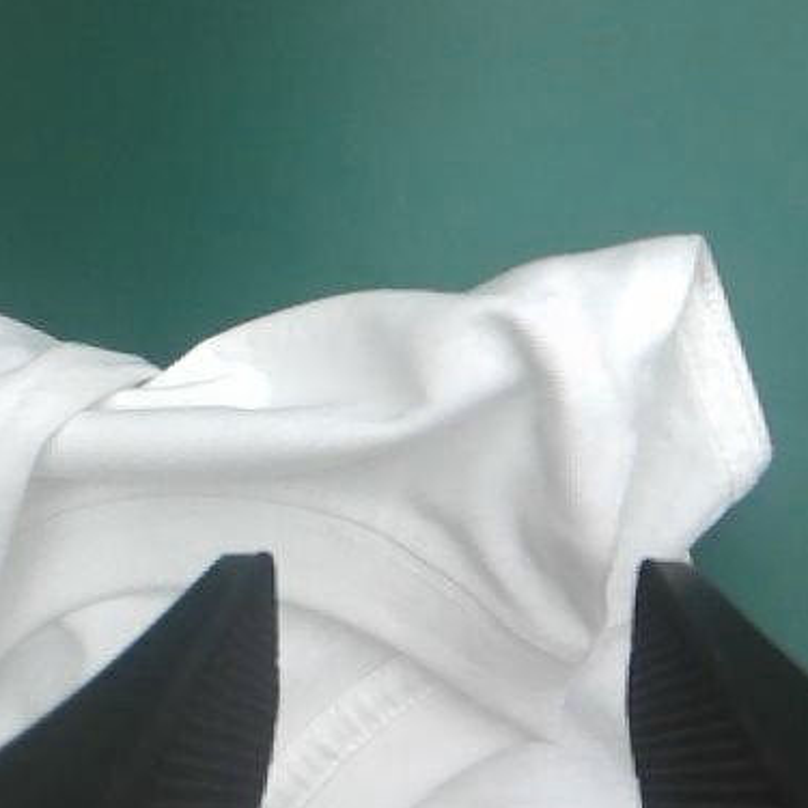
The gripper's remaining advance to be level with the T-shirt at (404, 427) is 88 millimetres.
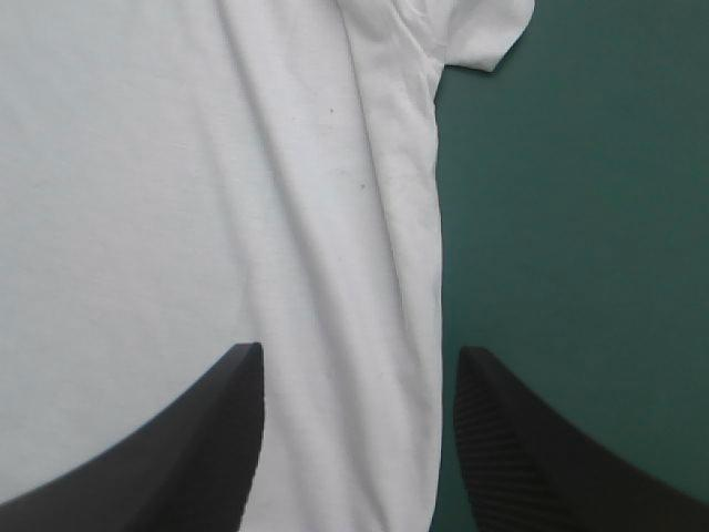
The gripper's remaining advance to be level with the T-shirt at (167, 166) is 247 millimetres.
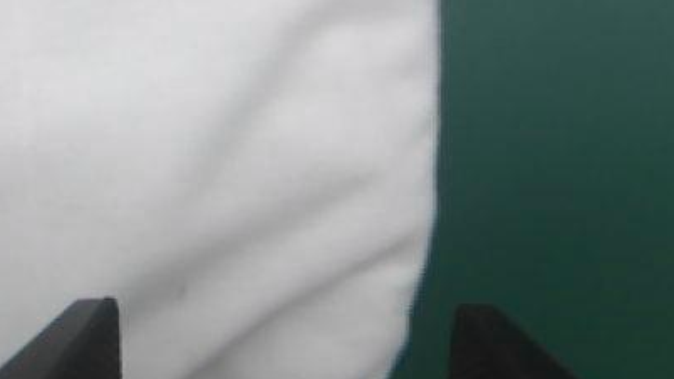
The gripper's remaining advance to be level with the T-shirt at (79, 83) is 83 millimetres.
